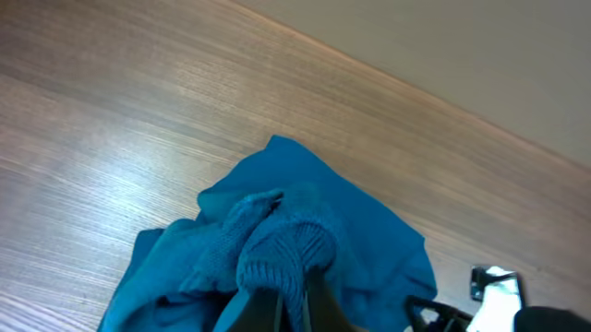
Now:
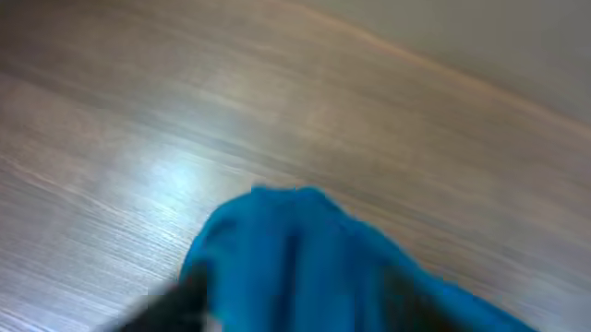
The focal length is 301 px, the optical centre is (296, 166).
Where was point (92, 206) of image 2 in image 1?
[58, 183]
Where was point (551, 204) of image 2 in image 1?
[454, 176]
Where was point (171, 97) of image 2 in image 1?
[134, 86]
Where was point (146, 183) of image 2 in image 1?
[112, 162]
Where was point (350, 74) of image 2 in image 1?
[295, 70]
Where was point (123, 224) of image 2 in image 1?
[90, 199]
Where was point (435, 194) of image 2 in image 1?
[365, 169]
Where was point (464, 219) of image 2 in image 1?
[389, 189]
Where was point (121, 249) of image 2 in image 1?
[89, 221]
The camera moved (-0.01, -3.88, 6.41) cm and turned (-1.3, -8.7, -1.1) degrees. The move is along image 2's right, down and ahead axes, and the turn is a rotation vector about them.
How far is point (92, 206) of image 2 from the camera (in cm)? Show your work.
Same point in image 1: (58, 183)
Lens distortion: small
With the camera's turn undone = (58, 183) rotated by (1.3, 8.7, 1.1) degrees = (125, 171)
Disparity in y = 171 − 206 = -35 px
Pixels from centre = 171 − 166 = 5 px
Depth = (focal length × move down − pixels from centre × move ahead) / disparity = (301 × (-3.88) − 5 × 6.41) / (-35) = (-1167.88 − 32.05) / (-35) = -1199.93 / (-35) = 34.3 cm
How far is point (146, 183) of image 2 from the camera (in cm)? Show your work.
Same point in image 1: (112, 162)
Lens distortion: small
With the camera's turn undone = (112, 162) rotated by (1.3, 8.7, 1.1) degrees = (170, 153)
Disparity in y = 153 − 183 = -30 px
Pixels from centre = 153 − 166 = -13 px
Depth = (focal length × move down − pixels from centre × move ahead) / disparity = (301 × (-3.88) − (-13) × 6.41) / (-30) = (-1167.88 − (-83.33)) / (-30) = -1084.55 / (-30) = 36.2 cm
